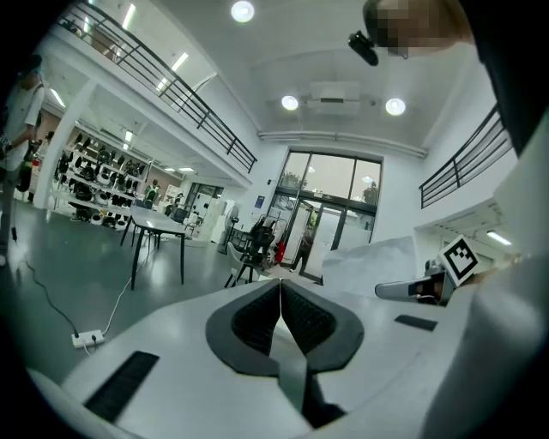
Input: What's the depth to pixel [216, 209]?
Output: 4.63m.
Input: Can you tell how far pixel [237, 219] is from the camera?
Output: About 3.65m from the camera.
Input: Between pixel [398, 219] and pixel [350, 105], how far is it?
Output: 3.51m
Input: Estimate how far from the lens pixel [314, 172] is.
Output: Approximately 4.42m.
